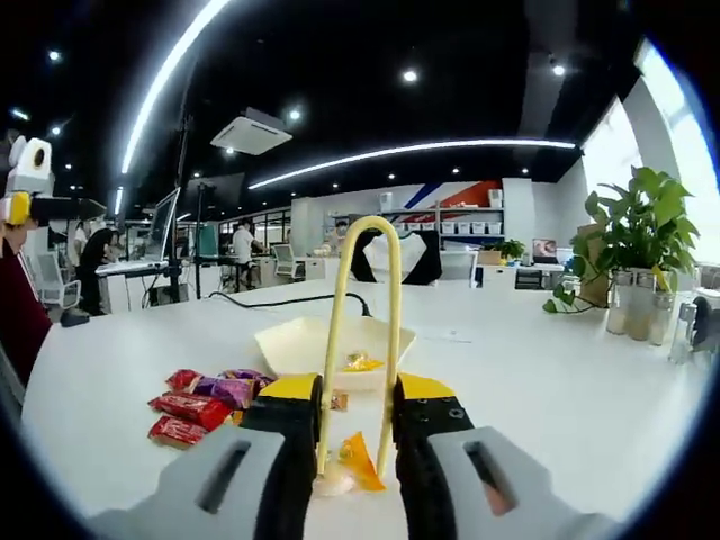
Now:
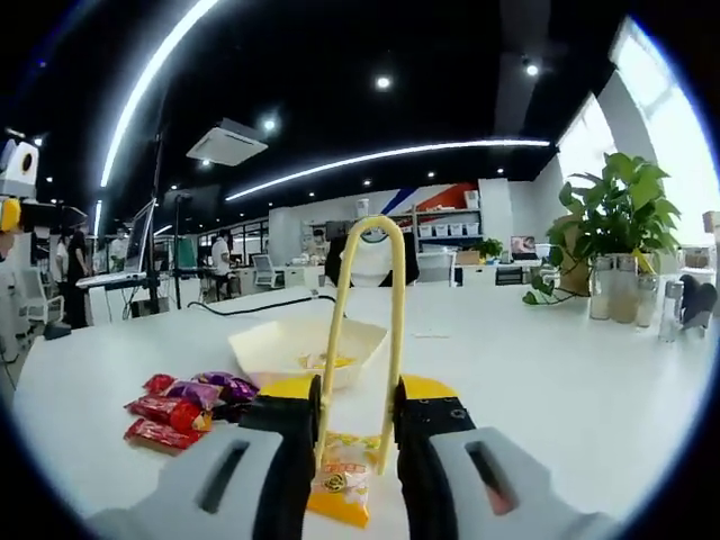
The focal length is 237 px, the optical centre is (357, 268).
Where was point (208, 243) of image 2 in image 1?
[230, 230]
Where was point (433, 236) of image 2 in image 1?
[456, 234]
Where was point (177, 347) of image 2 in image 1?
[200, 339]
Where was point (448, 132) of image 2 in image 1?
[473, 129]
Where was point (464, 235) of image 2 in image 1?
[486, 234]
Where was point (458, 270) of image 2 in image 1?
[479, 270]
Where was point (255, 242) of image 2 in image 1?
[277, 231]
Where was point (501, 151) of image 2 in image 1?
[526, 151]
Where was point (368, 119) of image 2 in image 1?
[394, 113]
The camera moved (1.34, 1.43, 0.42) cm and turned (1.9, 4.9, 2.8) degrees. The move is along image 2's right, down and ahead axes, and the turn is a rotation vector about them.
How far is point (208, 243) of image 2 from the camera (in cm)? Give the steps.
Match in image 1: (230, 230)
Lens distortion: too large to triangulate
Depth ≈ 488.1 cm
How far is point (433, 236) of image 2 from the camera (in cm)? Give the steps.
Match in image 1: (456, 234)
Lens distortion: too large to triangulate
Depth ≈ 451.3 cm
